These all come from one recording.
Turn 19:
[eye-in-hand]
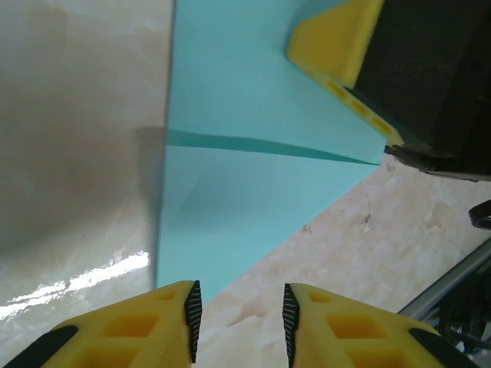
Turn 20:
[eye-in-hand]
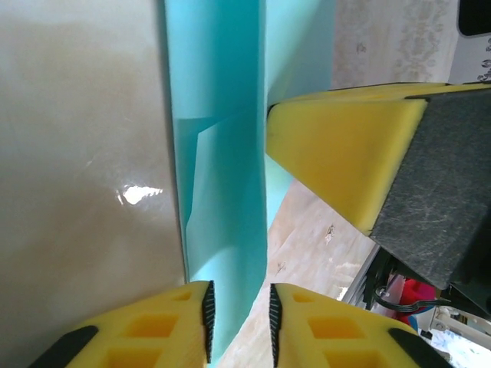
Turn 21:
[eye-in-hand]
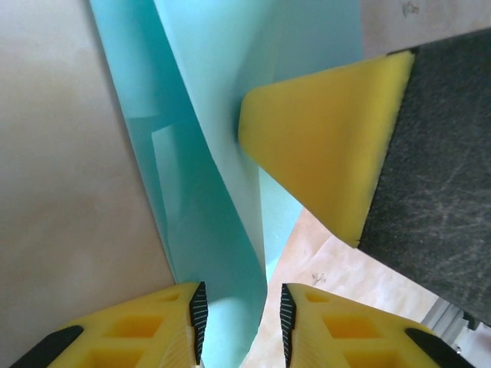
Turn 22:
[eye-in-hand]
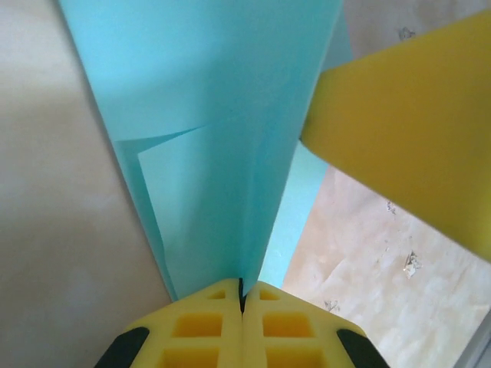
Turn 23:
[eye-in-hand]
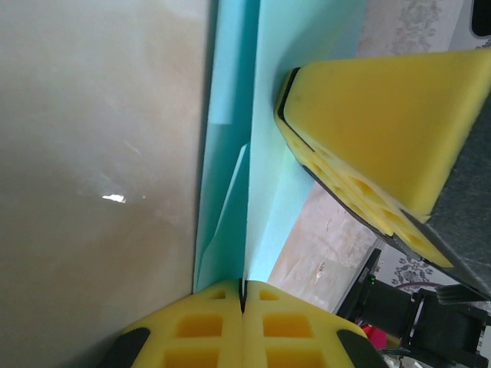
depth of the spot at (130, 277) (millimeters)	61
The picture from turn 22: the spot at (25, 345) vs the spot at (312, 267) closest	spot at (25, 345)
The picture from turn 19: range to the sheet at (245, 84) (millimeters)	143
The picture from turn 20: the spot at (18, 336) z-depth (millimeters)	61
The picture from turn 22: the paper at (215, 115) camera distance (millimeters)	80
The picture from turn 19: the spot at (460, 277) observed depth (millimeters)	334
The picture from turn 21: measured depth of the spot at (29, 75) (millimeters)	58
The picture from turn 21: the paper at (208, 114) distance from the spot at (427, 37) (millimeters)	131
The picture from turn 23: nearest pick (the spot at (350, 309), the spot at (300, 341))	spot at (300, 341)
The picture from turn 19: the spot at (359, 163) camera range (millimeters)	196
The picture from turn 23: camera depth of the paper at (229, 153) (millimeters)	73
